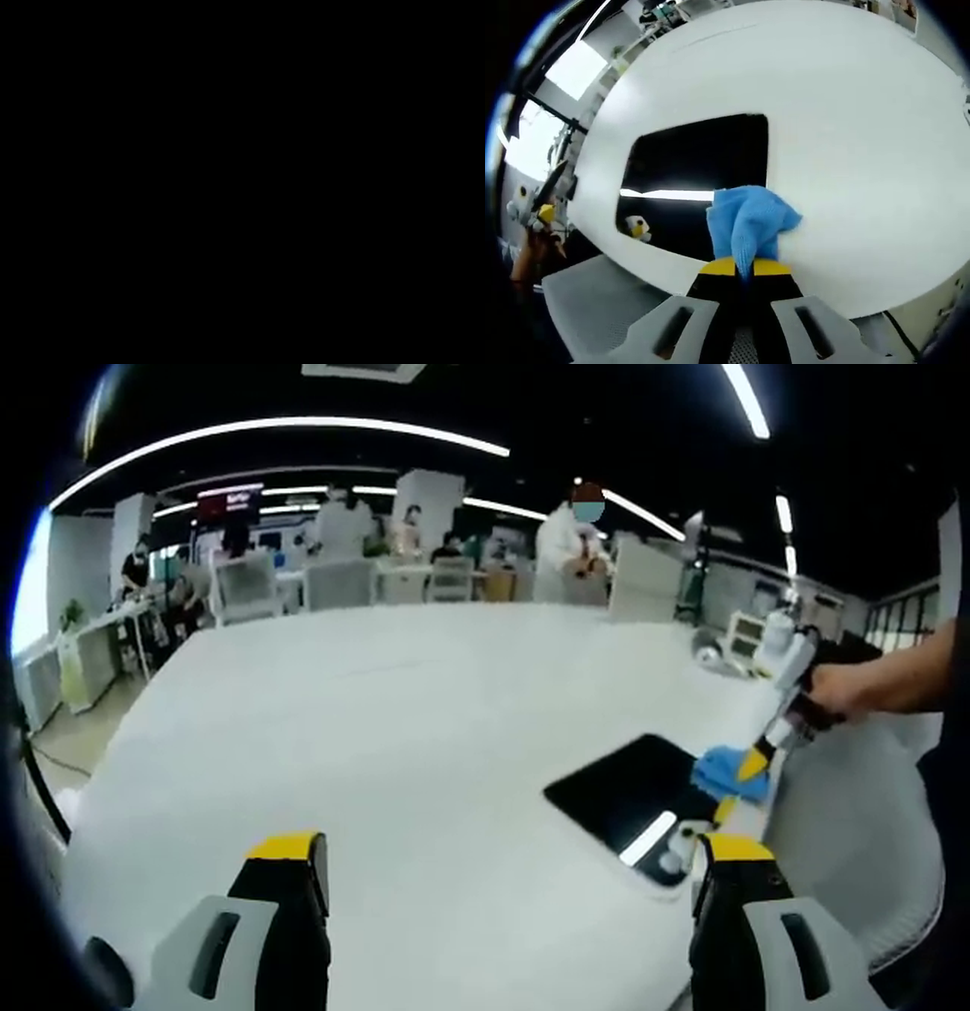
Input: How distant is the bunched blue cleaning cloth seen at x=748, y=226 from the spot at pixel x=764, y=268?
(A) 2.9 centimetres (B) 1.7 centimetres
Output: A
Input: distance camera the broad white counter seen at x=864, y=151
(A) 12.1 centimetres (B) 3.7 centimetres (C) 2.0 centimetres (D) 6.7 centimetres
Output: A
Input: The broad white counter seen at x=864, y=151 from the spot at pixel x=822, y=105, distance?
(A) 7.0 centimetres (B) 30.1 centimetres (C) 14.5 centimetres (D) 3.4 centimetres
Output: A
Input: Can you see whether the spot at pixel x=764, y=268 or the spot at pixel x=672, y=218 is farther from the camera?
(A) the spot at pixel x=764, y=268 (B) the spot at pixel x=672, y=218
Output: B
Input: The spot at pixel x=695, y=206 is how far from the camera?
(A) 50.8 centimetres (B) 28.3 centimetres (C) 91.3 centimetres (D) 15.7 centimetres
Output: D
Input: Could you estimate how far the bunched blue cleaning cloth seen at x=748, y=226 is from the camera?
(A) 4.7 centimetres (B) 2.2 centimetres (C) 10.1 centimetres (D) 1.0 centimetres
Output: C
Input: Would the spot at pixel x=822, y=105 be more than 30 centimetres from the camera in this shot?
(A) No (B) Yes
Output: A
